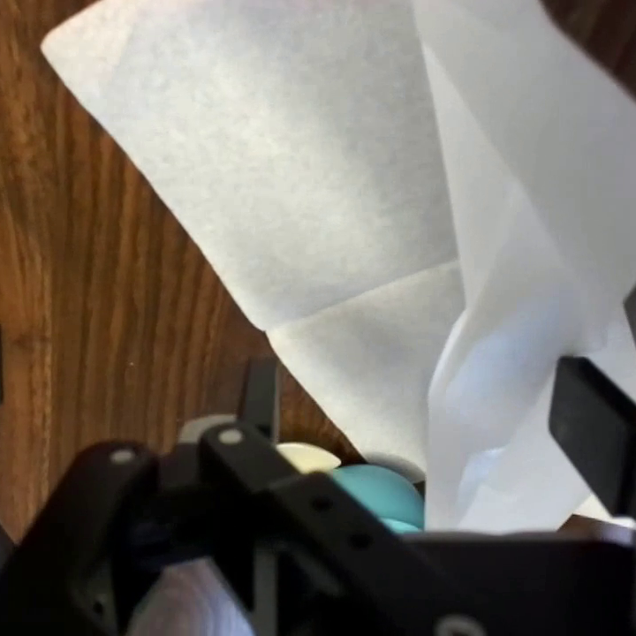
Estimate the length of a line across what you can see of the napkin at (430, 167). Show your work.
Real size ≈ 13.5 cm
Endpoints: (254, 324), (572, 41)
Apparent size = √((572 − 254)² + (324 − 41)²) = 426 px
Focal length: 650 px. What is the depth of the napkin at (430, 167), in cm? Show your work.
Distance = focal length × real size / apparent size = 650 × 13.5 / 426 = 20.6 cm
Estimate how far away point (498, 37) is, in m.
0.171
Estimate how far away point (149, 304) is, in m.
0.237
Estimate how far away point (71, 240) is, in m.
0.220
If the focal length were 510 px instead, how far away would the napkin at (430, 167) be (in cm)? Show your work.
Distance = focal length × real size / apparent size = 510 × 13.5 / 426 = 16.2 cm
